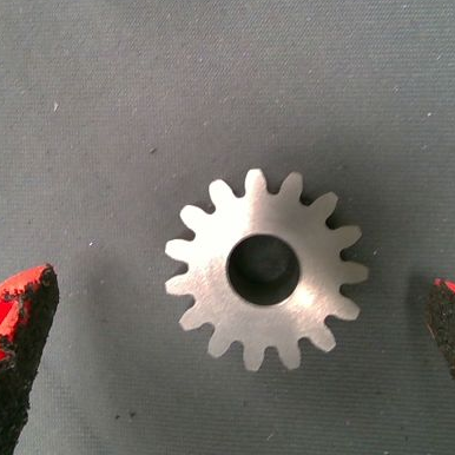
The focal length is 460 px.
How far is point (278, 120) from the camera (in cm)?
11.5
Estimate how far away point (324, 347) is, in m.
0.091
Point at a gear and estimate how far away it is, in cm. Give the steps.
Pixel: (270, 308)
Edges: (185, 272), (365, 267)
Apparent span = sqrt((365 - 185)**2 + (272 - 267)**2) = 180 px
Physical span ~ 3.7 cm
Depth = focal length * physical span / apparent span = 460 * 3.7 / 180 = 9.5 cm
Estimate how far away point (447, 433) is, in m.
0.108
